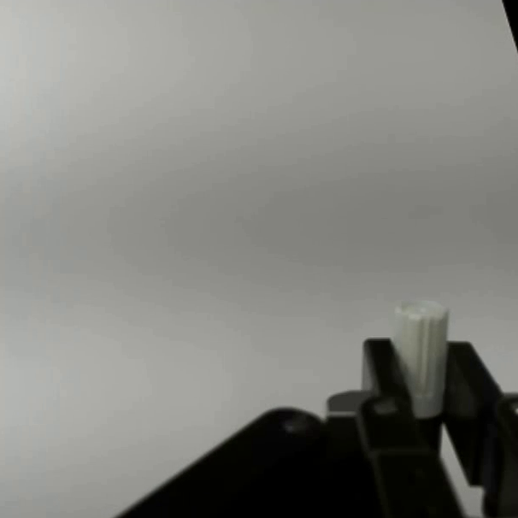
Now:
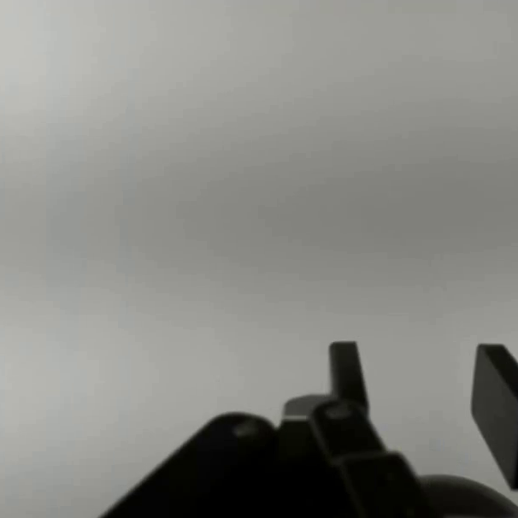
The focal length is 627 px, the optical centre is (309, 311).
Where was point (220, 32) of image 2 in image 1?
[180, 88]
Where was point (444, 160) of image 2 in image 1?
[385, 218]
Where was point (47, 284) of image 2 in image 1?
out of view
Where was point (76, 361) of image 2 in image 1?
[23, 406]
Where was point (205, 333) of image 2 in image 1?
[148, 381]
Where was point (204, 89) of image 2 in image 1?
[161, 143]
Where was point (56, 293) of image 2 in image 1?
[7, 339]
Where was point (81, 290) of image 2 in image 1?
[31, 337]
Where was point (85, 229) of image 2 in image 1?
[38, 277]
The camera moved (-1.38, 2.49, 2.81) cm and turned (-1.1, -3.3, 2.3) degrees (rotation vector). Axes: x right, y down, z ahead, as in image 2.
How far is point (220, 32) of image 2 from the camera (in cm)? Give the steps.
Same point in image 1: (180, 88)
Lens distortion: small
Without the rotation = (180, 88) rotated by (1.1, 3.3, -2.3) degrees = (207, 81)
Shift in y = 81 − 32 = 49 px
Pixels from centre = 81 − 311 = -230 px
Depth = (focal length × move down − pixels from centre × move ahead) / shift = (627 × 2.49 − (-230) × 2.81) / 49 = (1561.23 − (-646.3)) / 49 = 2207.53 / 49 = 45.1 cm
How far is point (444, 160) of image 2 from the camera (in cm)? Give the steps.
Same point in image 1: (385, 218)
Lens distortion: small
Without the rotation = (385, 218) rotated by (1.1, 3.3, -2.3) degrees = (418, 201)
Shift in y = 201 − 160 = 41 px
Pixels from centre = 201 − 311 = -110 px
Depth = (focal length × move down − pixels from centre × move ahead) / shift = (627 × 2.49 − (-110) × 2.81) / 41 = (1561.23 − (-309.1)) / 41 = 1870.33 / 41 = 45.6 cm
